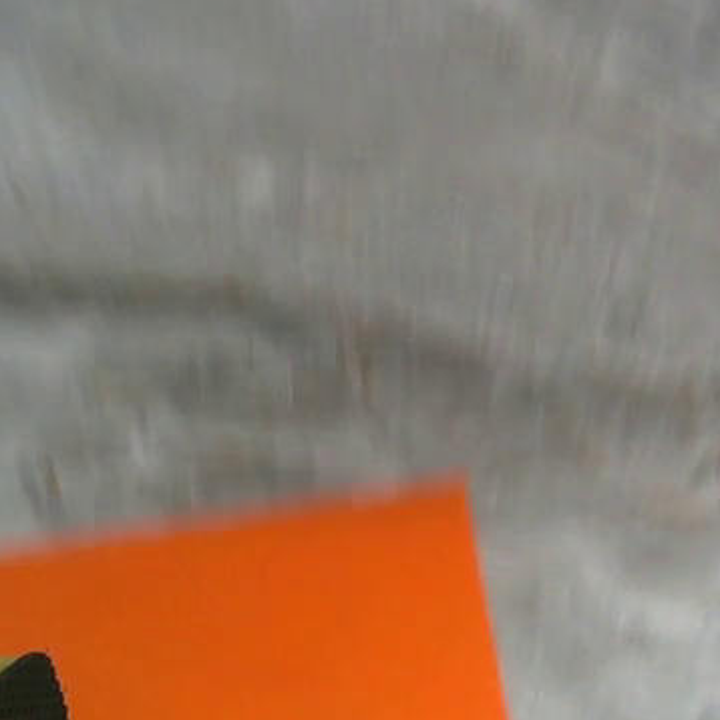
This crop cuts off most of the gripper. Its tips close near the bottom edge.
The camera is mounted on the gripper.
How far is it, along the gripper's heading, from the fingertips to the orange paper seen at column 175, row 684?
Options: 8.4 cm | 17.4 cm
8.4 cm
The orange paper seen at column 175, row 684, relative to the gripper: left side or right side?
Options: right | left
left
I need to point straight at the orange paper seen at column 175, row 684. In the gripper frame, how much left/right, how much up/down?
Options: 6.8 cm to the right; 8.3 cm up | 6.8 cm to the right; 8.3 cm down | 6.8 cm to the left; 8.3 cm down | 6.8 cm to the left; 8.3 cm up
6.8 cm to the left; 8.3 cm down
